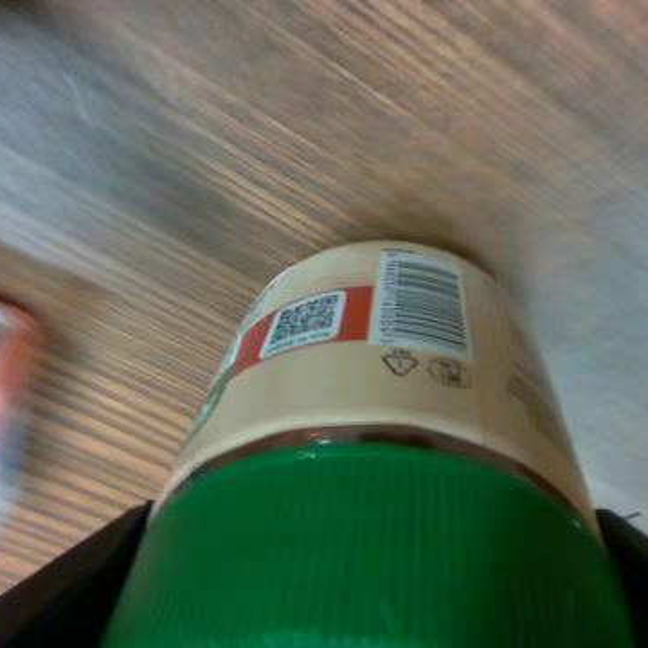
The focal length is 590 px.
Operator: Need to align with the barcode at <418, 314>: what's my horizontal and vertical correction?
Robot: Right: 0.7 centimetres, up: 3.3 centimetres
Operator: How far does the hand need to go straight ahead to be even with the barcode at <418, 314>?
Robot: 1.5 centimetres
